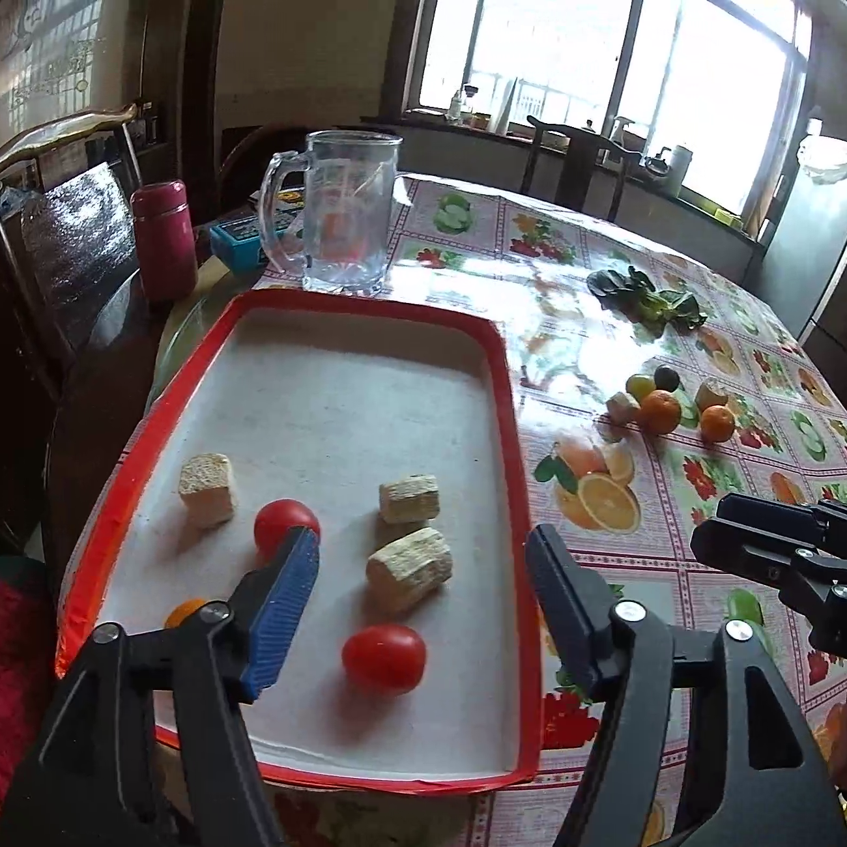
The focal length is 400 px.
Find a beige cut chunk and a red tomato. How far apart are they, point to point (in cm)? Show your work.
Beige cut chunk: at (402, 571), depth ≈ 16.2 cm
Red tomato: at (384, 657), depth ≈ 13.4 cm
Gap in the image plane ≈ 2.7 cm
Depth gap = 16.2 - 13.4 = 2.8 cm
Total distance = √(gap in the image plane² + depth gap²) = √(2.7² + 2.8²) = 3.9 cm
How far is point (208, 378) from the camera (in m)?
0.244
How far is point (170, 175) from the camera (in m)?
1.065
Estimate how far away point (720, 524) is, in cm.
11.5
